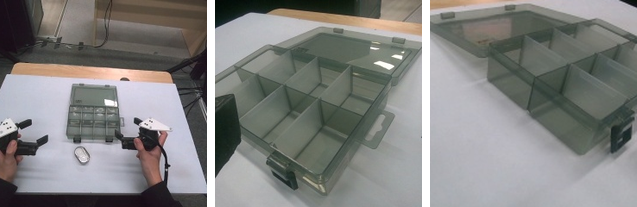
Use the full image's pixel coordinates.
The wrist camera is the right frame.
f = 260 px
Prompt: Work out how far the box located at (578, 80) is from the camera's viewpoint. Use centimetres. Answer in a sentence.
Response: The camera is separated from the box located at (578, 80) by 24.0 centimetres.

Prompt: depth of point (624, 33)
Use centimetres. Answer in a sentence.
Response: The z-distance from the camera to point (624, 33) is 33.6 centimetres.

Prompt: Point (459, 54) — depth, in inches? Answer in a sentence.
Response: Point (459, 54) appears at a camera distance of 11.6 inches.

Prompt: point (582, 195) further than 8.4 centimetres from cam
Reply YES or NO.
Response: YES.

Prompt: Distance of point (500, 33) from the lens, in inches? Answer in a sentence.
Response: The estimated depth of point (500, 33) from the camera is 13.8 inches.

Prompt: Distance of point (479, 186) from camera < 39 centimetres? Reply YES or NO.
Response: YES.

